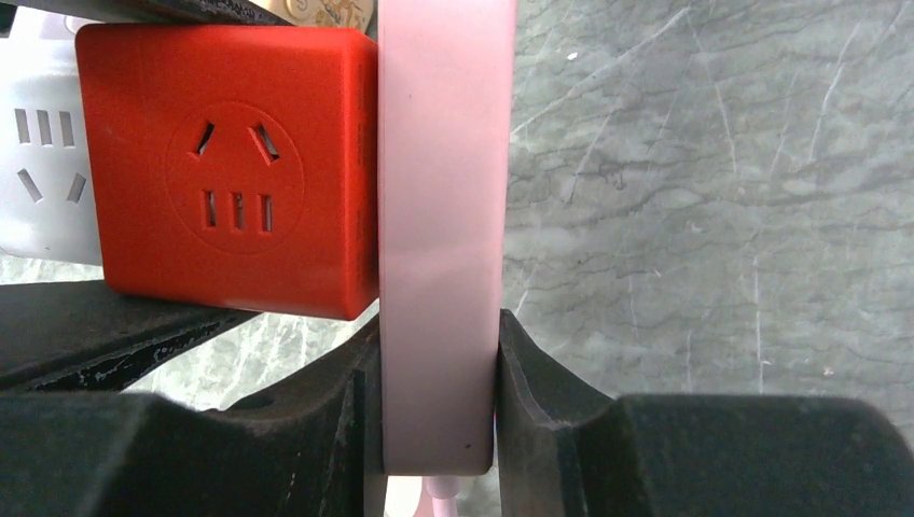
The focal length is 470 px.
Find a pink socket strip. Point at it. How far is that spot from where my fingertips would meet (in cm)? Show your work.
Where the fingertips would meet: pixel (447, 315), depth: about 14.9 cm
Pink socket strip: pixel (445, 38), depth: about 8.9 cm
Forward = object depth - fingertip depth = 8.9 - 14.9 = -6.0 cm
Right of the fingertips: about 0.2 cm
Down from the fingertips: about -6.0 cm
Straight-line distance = sqrt(forward^2 + right^2 + down^2) = sqrt((-6.0)^2 + 0.2^2 + (-6.0)^2) = 8.5 cm
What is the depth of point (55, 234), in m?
0.113
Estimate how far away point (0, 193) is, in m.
0.112
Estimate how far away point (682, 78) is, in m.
0.182
